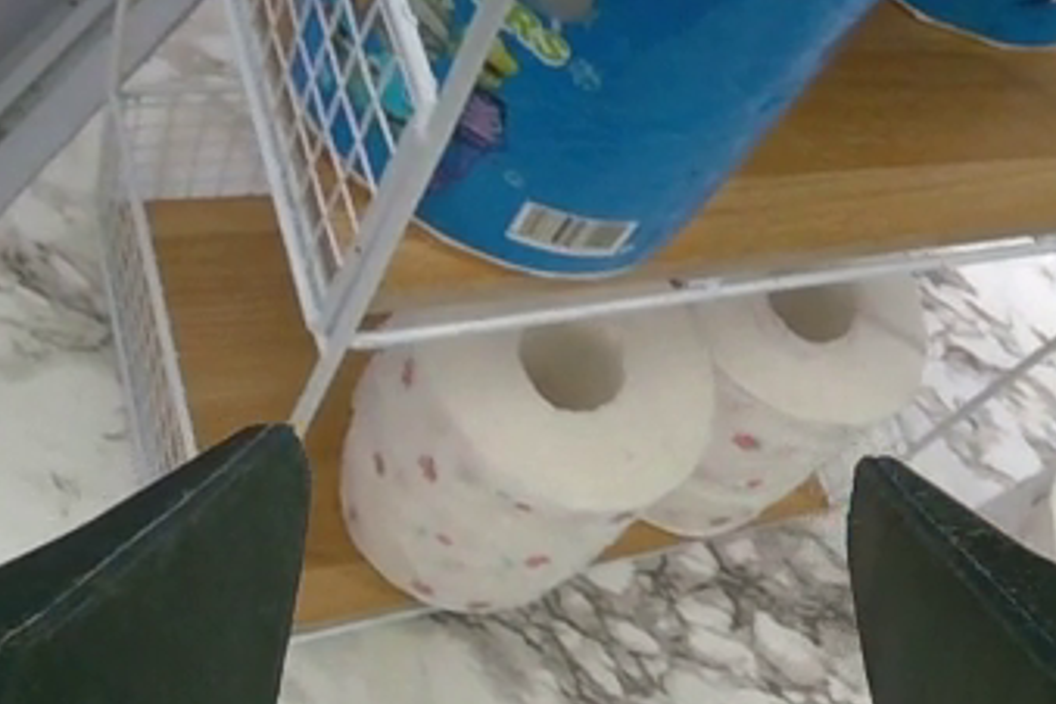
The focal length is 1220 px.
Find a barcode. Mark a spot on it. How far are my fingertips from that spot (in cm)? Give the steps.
Where the fingertips would meet: at (560, 489), depth ≈ 14.9 cm
Barcode: at (537, 225), depth ≈ 25.2 cm
Ahead = object depth − fingertip depth = 25.2 − 14.9 = 10.3 cm
Right of the fingertips ≈ -0.9 cm
Down from the fingertips ≈ -4.1 cm
Straight-line distance = √(ahead² + right² + down²) = √(10.3² + (-0.9)² + (-4.1)²) = 11.1 cm
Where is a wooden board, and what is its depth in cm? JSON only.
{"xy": [235, 319], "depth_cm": 50.1}
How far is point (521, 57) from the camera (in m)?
0.216
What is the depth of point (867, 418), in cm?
46.0
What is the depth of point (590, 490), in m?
0.394
